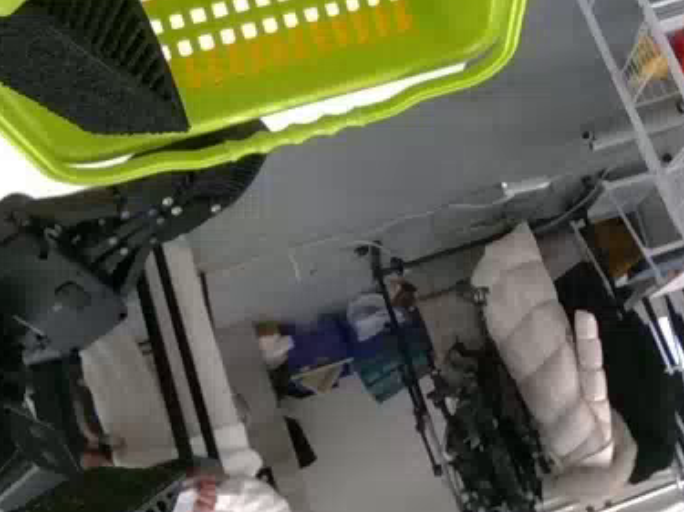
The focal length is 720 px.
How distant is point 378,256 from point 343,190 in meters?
0.781

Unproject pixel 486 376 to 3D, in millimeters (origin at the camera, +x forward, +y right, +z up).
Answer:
(3149, 649, -542)

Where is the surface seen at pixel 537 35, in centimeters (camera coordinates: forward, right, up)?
(223.4, 61.5, 69.5)

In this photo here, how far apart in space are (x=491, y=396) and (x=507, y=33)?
295.7cm

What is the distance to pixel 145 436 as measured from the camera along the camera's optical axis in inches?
87.22

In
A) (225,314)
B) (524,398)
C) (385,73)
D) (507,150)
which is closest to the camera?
(385,73)

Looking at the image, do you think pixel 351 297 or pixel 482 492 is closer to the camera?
pixel 482 492

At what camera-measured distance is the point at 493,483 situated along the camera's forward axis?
10.293 feet

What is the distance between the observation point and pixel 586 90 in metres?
2.643

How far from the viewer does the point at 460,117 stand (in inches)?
101.67

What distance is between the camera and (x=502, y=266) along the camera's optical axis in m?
3.364

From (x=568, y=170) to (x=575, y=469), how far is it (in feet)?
4.659

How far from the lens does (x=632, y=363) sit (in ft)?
10.463

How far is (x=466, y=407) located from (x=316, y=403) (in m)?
1.983

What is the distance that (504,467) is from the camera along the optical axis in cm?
311.5

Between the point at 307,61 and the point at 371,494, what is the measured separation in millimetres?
4719

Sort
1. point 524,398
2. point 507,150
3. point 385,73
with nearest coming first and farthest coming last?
point 385,73 → point 507,150 → point 524,398

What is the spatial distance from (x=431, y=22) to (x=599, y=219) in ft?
12.394

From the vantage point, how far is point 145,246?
46.1 centimetres

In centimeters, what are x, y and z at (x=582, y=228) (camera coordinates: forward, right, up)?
(392.9, 135.8, 15.6)

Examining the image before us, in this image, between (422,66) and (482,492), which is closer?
(422,66)

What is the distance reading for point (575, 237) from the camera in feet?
13.027

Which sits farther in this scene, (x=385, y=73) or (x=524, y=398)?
(x=524, y=398)
